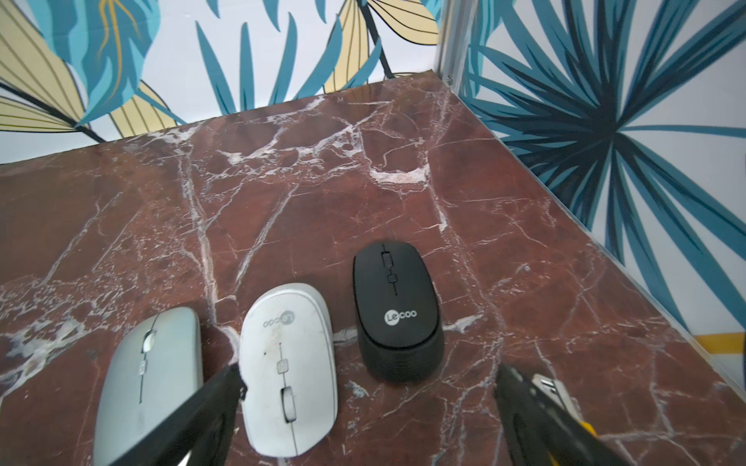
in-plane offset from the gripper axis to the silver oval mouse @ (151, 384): Left by 13 cm and down by 6 cm.
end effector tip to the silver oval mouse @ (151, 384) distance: 15 cm.
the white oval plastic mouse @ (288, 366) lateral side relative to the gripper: Left.
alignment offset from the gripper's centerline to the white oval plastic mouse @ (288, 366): Left by 5 cm and down by 5 cm.
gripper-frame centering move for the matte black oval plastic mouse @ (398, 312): Right by 2 cm and down by 3 cm.
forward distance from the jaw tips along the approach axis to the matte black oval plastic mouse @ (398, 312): 7 cm.
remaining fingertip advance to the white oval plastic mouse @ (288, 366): 4 cm.
